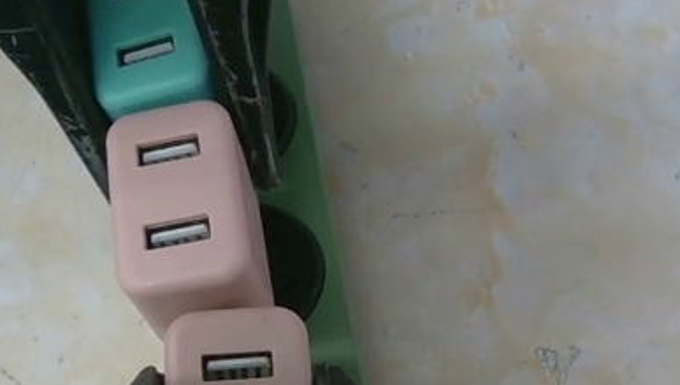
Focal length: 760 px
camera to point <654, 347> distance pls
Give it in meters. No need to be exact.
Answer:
0.21
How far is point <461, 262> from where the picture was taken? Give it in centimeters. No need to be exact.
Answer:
23
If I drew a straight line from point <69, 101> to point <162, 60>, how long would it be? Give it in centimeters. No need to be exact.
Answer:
2
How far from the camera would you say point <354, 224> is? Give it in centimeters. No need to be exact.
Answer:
23
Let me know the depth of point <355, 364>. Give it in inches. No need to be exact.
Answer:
8
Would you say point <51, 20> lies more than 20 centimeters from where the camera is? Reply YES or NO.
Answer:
NO
